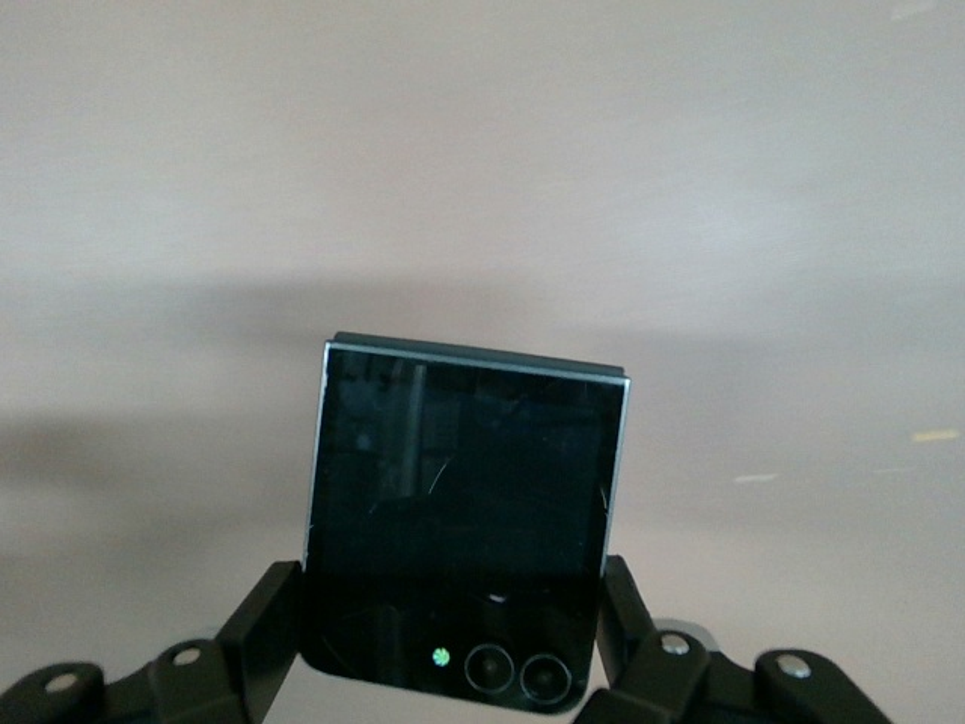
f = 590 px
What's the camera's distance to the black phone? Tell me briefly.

Maybe 5.3 inches.

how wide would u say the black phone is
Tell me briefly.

Best guess: 2.7 inches.

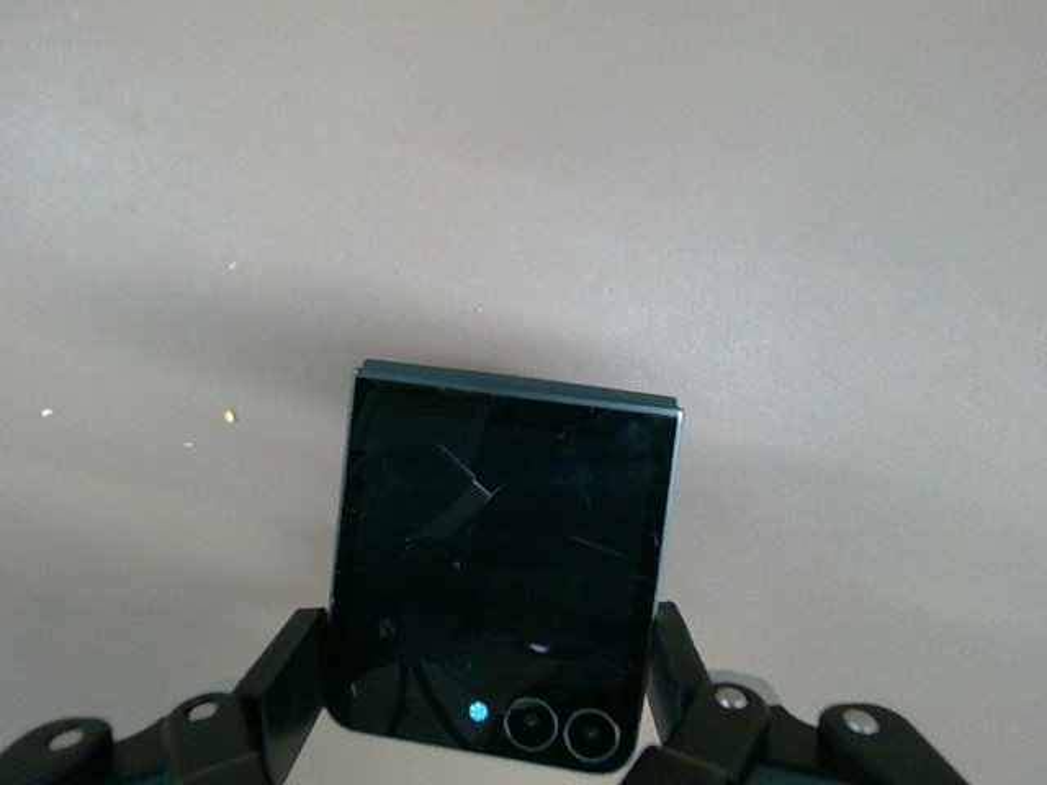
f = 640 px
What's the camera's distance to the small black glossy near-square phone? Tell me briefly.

Maybe 5.3 inches.

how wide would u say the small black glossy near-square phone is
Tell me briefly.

Best guess: 2.7 inches.

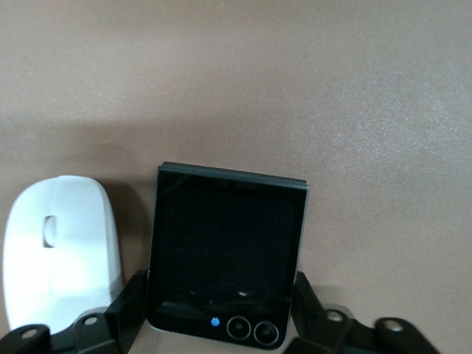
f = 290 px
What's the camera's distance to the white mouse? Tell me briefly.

Maybe 5.2 inches.

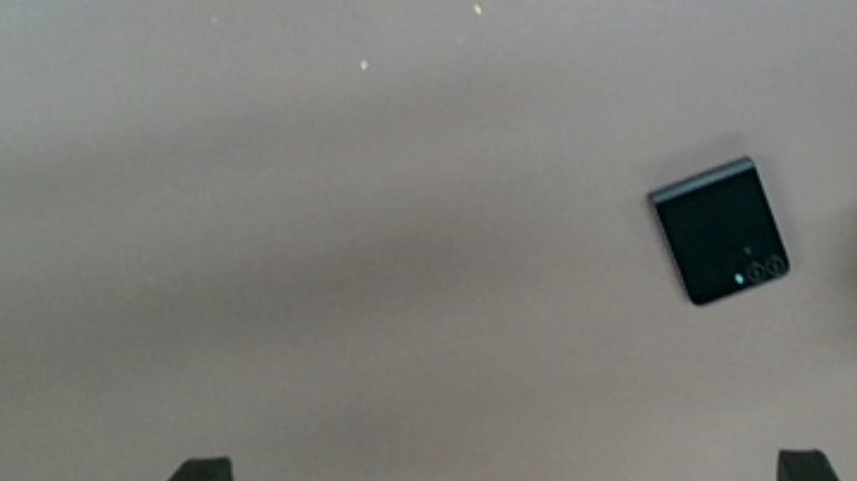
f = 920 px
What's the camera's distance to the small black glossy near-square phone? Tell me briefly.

Maybe 24.2 inches.

